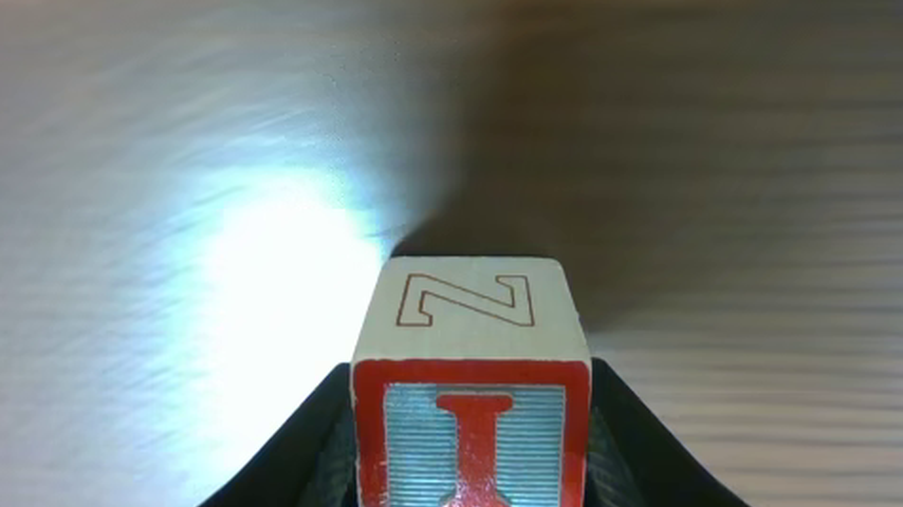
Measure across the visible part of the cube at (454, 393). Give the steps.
Real size ≈ 2.9 cm
Endpoints: (353, 393), (589, 393)
Apparent size = 589 - 353 = 236 px
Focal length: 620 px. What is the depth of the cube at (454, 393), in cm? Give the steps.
Depth = focal length · real size / apparent size = 620 · 2.9 / 236 = 7.6 cm
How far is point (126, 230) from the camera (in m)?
0.107
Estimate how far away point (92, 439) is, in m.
0.121
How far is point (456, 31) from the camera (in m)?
0.094
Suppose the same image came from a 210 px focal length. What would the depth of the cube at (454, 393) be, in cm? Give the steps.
Depth = focal length · real size / apparent size = 210 · 2.9 / 236 = 2.6 cm
